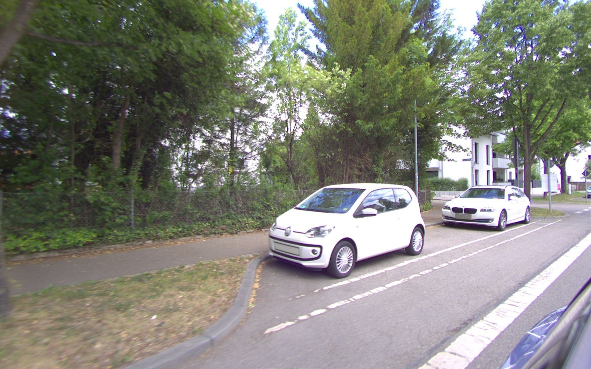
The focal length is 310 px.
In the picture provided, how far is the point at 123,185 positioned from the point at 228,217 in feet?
8.47

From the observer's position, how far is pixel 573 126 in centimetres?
2682

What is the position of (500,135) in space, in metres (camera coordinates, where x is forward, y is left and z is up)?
(35.51, -24.31, 5.12)

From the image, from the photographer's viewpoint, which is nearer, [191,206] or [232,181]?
[191,206]

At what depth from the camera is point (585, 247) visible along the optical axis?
7257 millimetres

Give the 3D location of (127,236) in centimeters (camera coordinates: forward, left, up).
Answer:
(642, 344, -112)

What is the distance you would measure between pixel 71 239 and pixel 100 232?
490 millimetres

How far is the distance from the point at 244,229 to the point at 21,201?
4598mm

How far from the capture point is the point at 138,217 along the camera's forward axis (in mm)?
6657

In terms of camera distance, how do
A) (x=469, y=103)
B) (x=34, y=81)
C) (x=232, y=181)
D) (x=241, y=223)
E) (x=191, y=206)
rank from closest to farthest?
1. (x=34, y=81)
2. (x=191, y=206)
3. (x=241, y=223)
4. (x=232, y=181)
5. (x=469, y=103)

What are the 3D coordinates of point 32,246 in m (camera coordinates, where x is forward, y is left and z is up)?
(5.43, 4.61, -1.12)

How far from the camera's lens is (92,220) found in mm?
6541

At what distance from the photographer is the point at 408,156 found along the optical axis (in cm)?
1692

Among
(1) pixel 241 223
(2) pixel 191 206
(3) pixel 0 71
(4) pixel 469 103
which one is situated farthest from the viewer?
(4) pixel 469 103

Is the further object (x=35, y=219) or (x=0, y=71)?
(x=35, y=219)

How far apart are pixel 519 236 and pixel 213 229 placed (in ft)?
27.6

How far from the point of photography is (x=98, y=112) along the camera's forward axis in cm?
691

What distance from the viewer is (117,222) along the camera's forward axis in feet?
21.7

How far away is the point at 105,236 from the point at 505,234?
33.9 feet

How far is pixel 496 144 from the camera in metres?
30.4

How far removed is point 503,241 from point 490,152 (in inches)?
1304

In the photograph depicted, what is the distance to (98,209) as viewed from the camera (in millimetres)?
6306

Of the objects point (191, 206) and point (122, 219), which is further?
point (191, 206)
